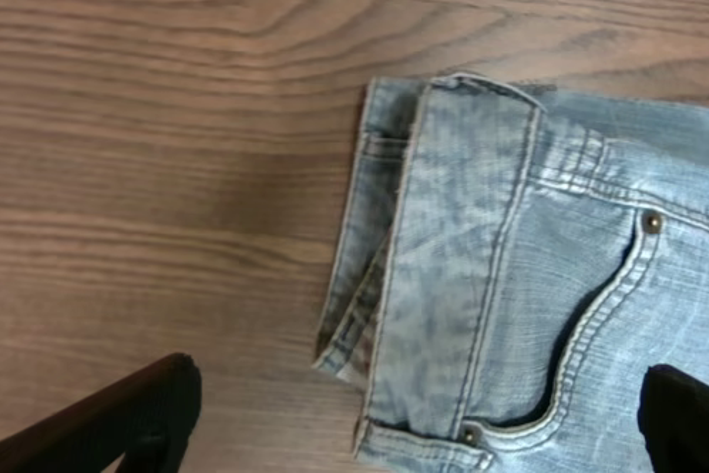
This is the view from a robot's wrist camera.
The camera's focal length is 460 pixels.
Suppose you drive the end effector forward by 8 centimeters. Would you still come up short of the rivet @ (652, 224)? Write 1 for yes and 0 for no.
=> 1
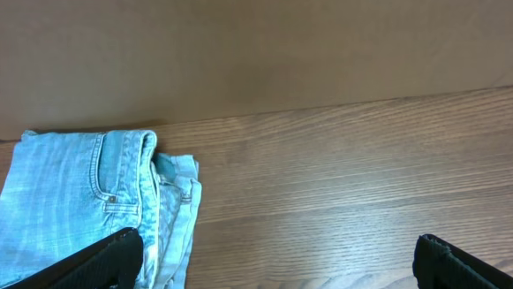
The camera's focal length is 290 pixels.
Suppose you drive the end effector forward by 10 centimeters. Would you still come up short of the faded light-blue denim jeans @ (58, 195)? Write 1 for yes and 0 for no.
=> 1
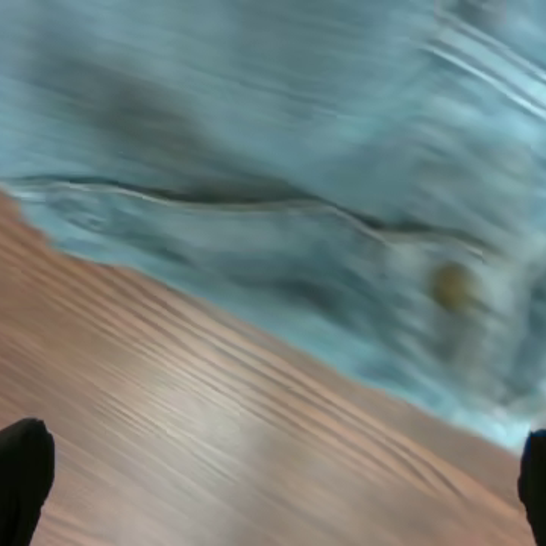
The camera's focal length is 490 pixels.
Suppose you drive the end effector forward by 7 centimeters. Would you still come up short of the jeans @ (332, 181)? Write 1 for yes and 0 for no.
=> 1
